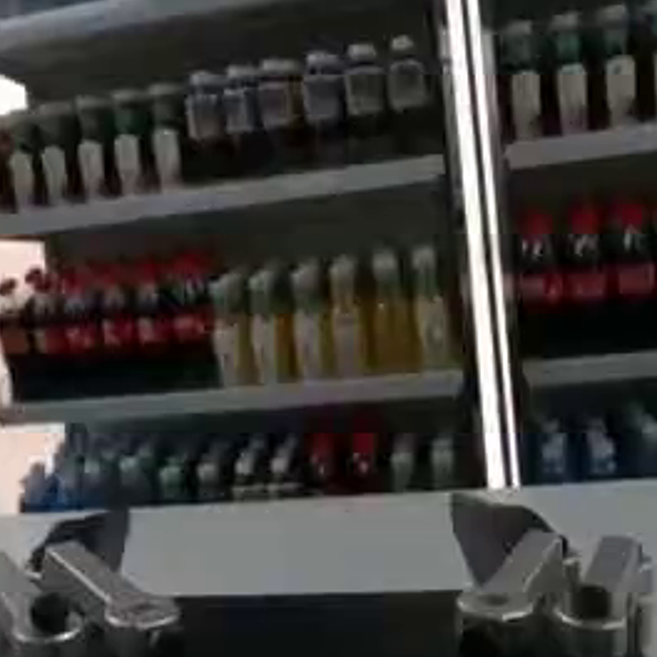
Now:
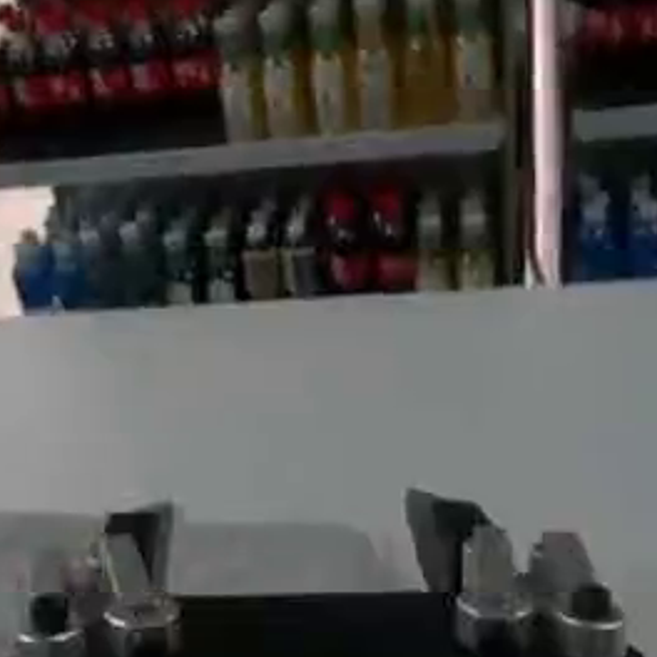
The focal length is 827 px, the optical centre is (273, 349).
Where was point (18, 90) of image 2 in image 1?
[39, 340]
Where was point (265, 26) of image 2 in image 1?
[253, 288]
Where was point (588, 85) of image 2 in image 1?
[533, 340]
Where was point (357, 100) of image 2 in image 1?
[333, 351]
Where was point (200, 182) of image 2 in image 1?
[195, 422]
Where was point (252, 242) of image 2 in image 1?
[241, 477]
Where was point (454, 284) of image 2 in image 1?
hidden
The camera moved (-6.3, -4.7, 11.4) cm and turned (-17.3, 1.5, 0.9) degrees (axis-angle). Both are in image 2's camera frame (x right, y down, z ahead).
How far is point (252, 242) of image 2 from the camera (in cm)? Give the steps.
In image 1: (241, 477)
Lens distortion: small
Without the rotation = (241, 477) rotated by (17.3, -1.5, -0.9) degrees = (219, 226)
Disparity in x = 219 - 252 = -33 px
Pixels from centre = 219 - 273 = -54 px
Depth = (focal length * move right - pixels from centre * move ahead) / disparity = (827 * (-6.3) - (-54) * 11.4) / (-33) = (-5210.1 - (-615.6)) / (-33) = -4594.5 / (-33) = 139.2 cm
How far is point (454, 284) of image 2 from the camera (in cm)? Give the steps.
In image 1: hidden, so can't triangulate
Depth by eye ≈ 135.8 cm
